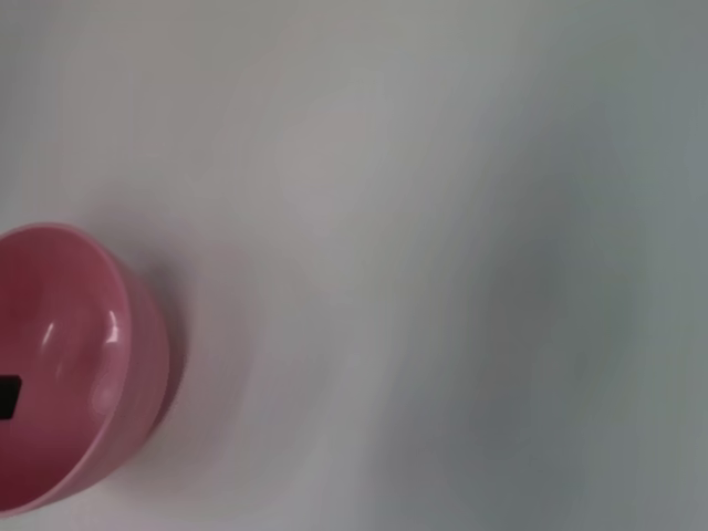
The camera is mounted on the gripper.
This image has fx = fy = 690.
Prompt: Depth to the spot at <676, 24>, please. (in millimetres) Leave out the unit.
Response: 344

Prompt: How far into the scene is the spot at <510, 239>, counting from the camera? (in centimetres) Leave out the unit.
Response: 34.2

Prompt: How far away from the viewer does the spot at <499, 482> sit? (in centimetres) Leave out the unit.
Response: 31.9

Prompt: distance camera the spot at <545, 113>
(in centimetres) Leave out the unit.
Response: 35.3

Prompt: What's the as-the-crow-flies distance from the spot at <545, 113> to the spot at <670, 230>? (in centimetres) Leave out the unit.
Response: 8.4

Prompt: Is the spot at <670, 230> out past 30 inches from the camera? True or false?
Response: false

